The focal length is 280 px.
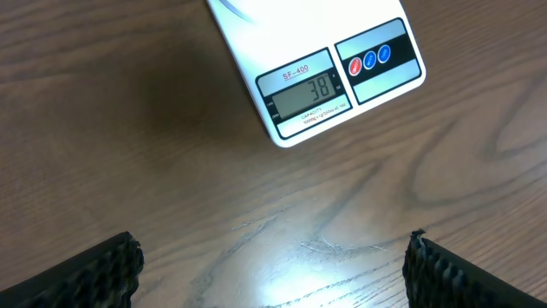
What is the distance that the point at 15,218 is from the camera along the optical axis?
0.713 ft

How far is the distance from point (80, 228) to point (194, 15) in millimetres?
200

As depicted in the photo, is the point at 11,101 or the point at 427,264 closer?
the point at 427,264

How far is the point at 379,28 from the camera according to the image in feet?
0.785

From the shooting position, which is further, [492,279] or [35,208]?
[35,208]

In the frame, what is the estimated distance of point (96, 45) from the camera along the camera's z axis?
233mm

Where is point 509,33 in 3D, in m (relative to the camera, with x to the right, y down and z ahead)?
(0.237, -0.121, 0.278)

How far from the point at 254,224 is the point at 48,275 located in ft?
0.588

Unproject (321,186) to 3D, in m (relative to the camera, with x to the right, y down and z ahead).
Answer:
(0.042, 0.028, 0.246)

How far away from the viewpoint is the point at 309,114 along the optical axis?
23.2 cm

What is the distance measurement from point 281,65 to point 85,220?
0.655 feet

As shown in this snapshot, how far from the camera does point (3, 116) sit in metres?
0.222

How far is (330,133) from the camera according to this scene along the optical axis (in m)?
0.250

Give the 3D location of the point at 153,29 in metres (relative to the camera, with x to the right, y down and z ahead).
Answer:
(-0.102, -0.106, 0.239)

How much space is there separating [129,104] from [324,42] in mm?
169

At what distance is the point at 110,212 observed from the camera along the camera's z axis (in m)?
0.225

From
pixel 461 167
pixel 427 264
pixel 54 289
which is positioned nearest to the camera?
pixel 54 289

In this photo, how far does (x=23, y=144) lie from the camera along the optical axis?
22.2 cm

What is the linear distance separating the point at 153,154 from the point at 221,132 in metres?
0.058

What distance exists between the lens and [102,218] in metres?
0.224

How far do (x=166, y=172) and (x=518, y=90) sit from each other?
0.344 metres

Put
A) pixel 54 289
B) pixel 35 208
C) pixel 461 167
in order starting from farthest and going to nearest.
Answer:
pixel 461 167 > pixel 35 208 > pixel 54 289

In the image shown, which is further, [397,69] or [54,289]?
[397,69]
